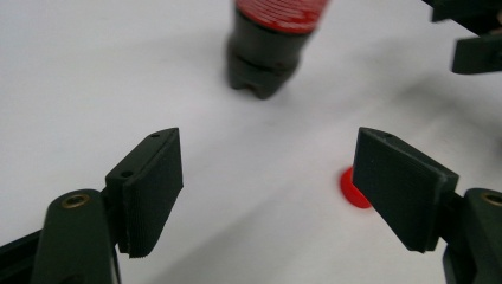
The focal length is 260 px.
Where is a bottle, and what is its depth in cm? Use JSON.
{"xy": [276, 23], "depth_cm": 16.1}
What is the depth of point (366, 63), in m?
0.284
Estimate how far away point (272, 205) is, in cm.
16.8
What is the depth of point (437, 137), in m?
0.243
